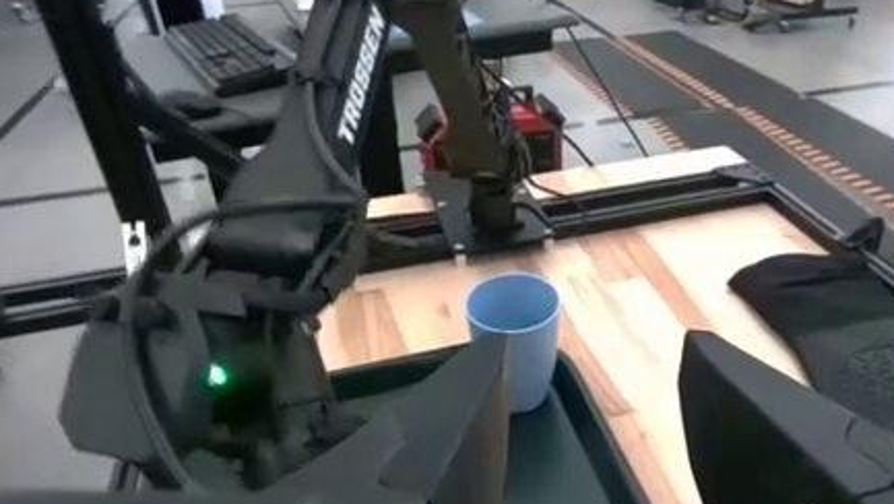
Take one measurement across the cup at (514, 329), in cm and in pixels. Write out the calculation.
Actual span ≈ 11.8 cm
Edge pixels: (514, 273), (514, 412)
Span in the image = 412 − 273 = 139 px
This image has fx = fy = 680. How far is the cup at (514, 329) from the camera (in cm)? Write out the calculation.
Depth = focal length × actual span ÷ span in the image = 680 × 11.8 ÷ 139 = 57.7 cm
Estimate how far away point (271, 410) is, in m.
0.335
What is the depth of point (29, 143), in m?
3.788
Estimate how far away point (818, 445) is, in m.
0.068
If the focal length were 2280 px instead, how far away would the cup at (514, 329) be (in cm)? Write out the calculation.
Depth = focal length × actual span ÷ span in the image = 2280 × 11.8 ÷ 139 = 193.6 cm
